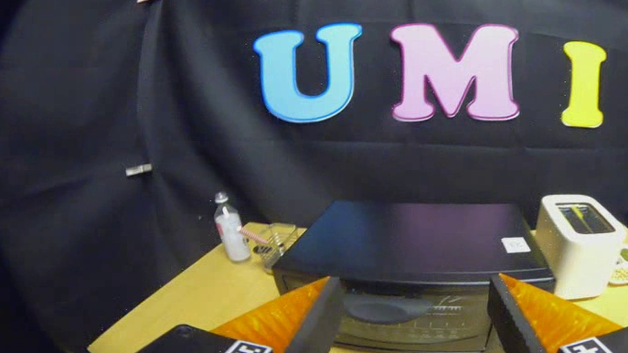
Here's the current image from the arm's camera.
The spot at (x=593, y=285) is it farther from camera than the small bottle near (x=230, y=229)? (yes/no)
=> No.
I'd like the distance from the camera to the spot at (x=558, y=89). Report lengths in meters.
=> Approx. 0.626 metres.
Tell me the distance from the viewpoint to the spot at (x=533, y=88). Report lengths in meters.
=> Approx. 0.655 metres.
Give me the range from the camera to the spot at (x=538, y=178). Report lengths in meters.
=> Approx. 0.721 metres.
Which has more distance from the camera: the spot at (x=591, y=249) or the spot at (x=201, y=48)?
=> The spot at (x=201, y=48).
